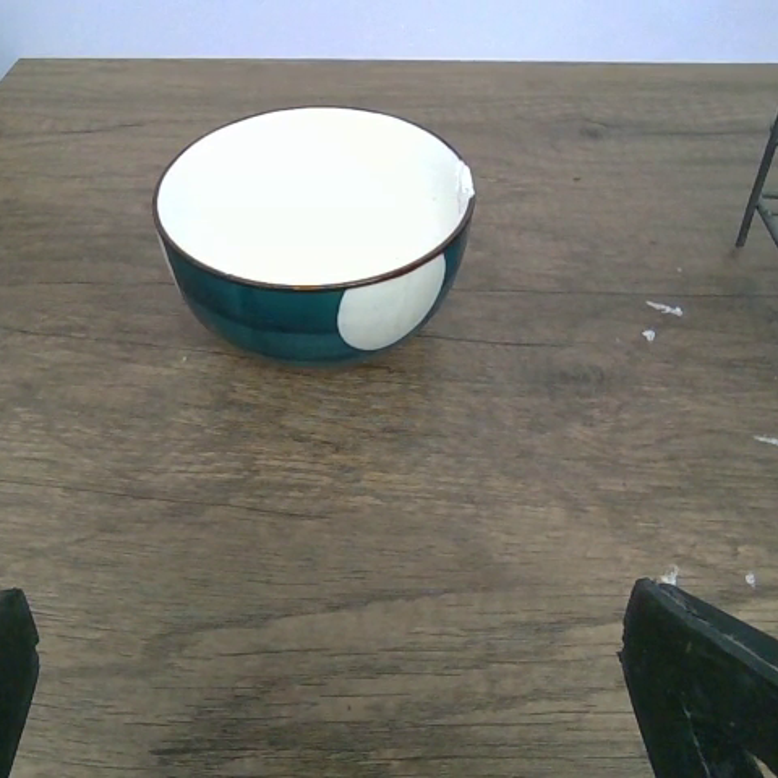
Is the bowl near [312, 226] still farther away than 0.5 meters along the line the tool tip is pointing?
no

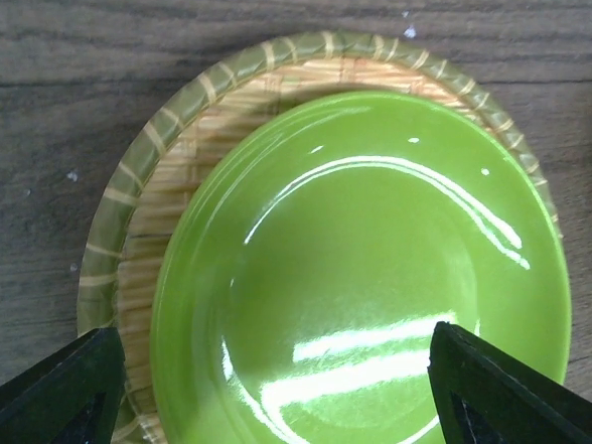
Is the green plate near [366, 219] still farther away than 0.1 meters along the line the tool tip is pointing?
no

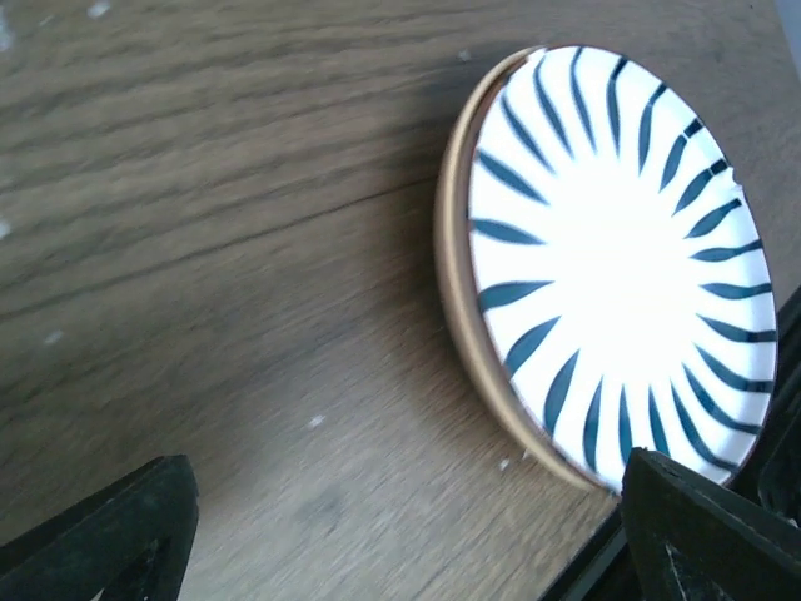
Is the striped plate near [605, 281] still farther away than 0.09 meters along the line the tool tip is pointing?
yes

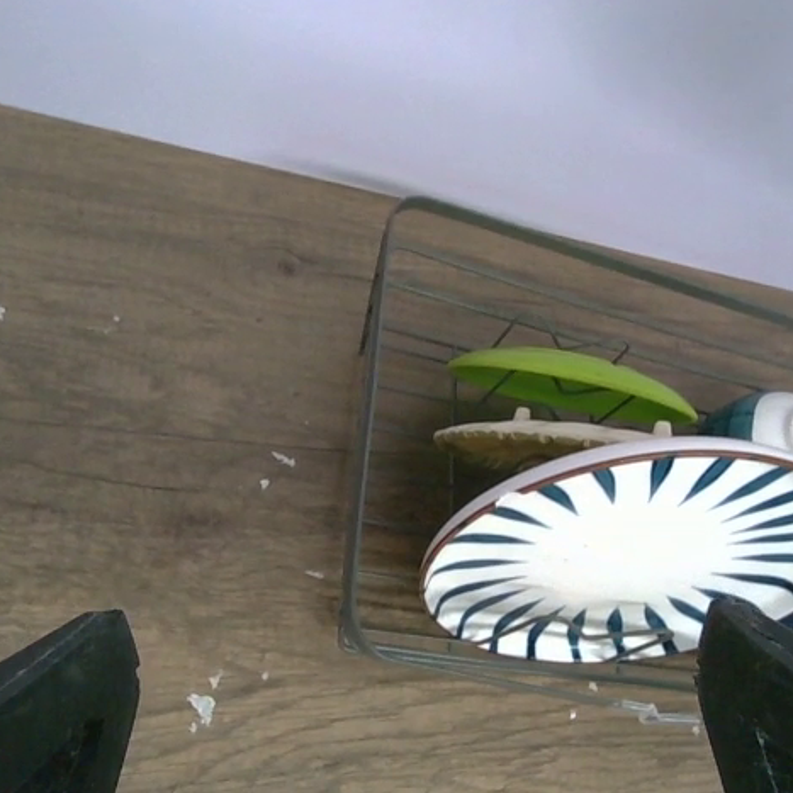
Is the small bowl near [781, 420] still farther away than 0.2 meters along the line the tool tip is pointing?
yes

